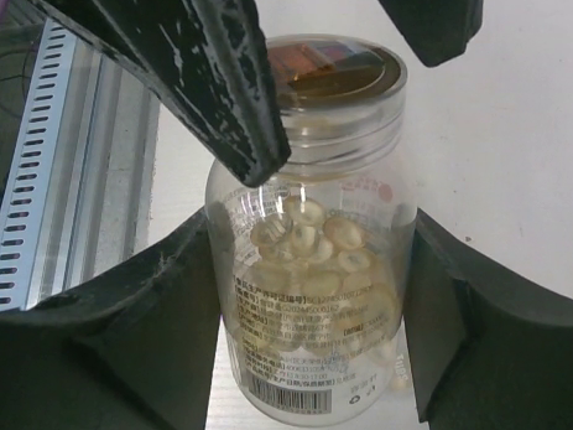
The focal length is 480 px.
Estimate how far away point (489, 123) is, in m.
0.365
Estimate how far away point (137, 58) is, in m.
0.081
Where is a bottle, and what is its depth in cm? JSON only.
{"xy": [312, 244], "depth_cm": 10.1}
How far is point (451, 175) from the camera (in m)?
0.352
